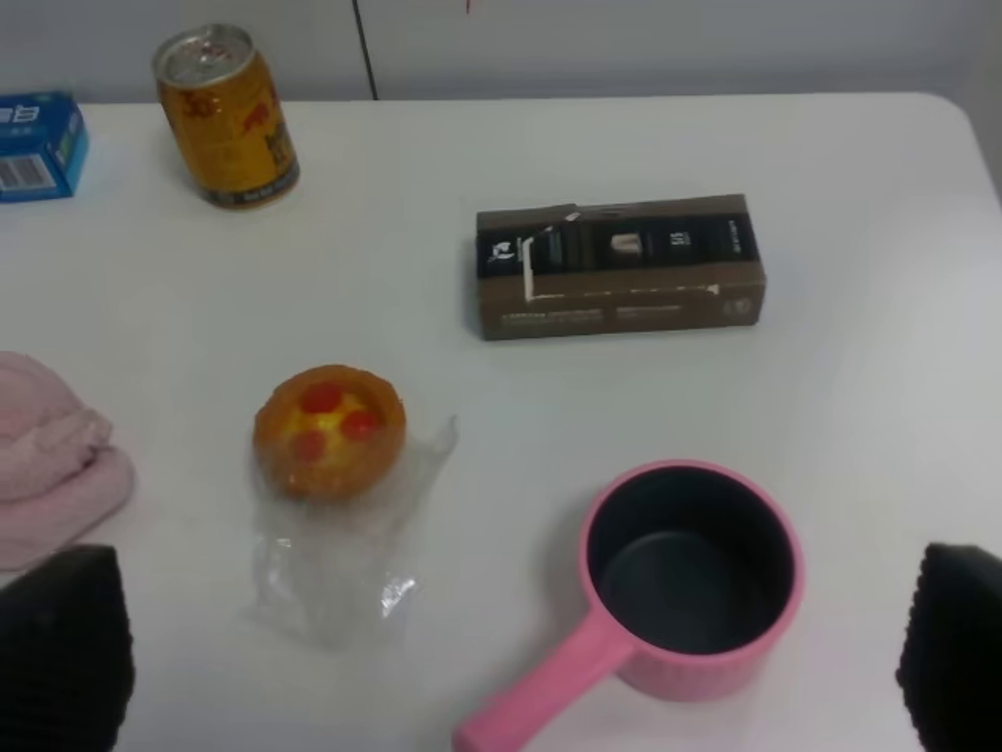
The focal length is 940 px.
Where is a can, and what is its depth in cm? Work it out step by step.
Position in the image: (226, 115)
Endpoints: (172, 134), (279, 98)
Size in the image = sqrt((279 - 172)**2 + (134 - 98)**2) = 113 px
Physical size ~ 6.2 cm
Depth = focal length * physical size / size in the image = 940 * 6.2 / 113 = 51.6 cm
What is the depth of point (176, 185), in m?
0.583
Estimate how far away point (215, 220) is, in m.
0.559
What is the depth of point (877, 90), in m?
0.619
